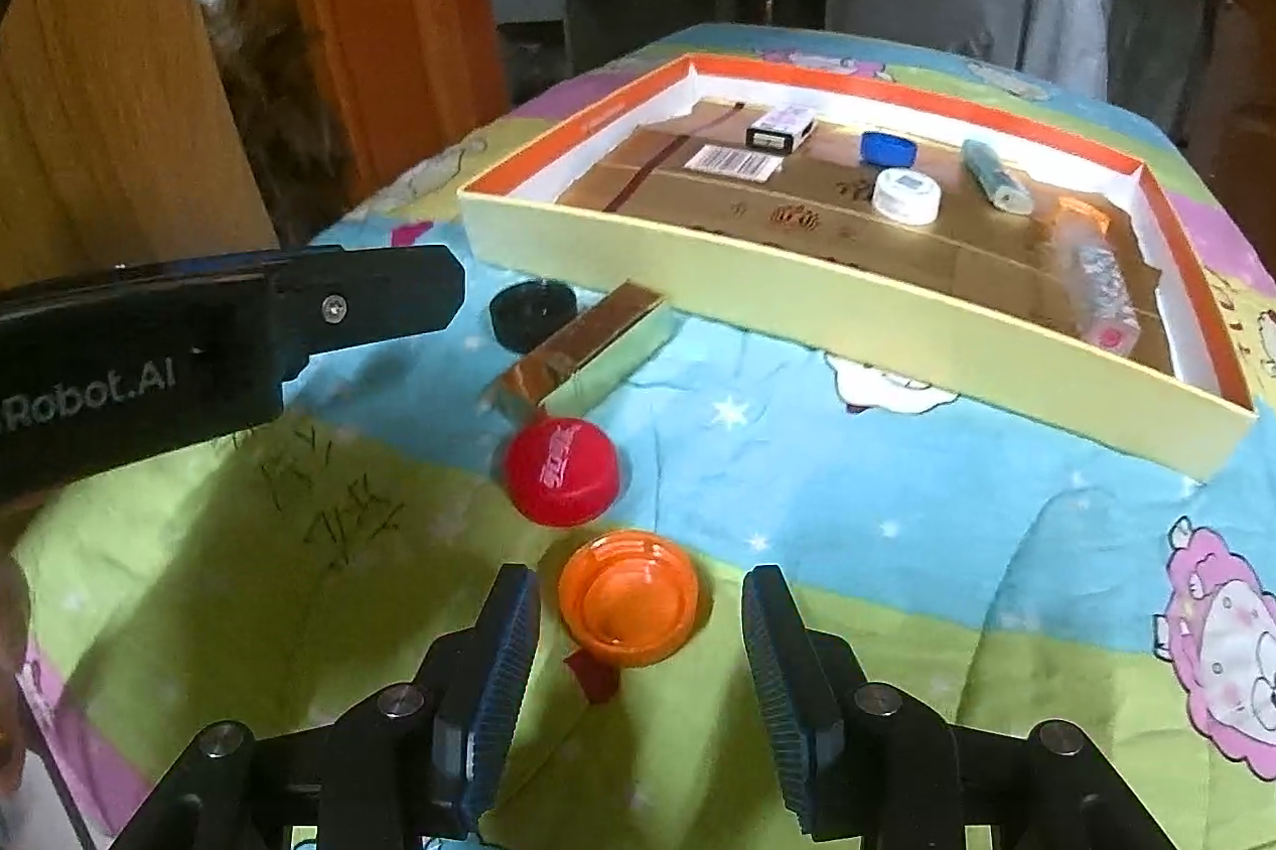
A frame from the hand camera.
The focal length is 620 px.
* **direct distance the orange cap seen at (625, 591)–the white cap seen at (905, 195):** 20.3 centimetres
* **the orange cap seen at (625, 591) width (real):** 3.2 centimetres
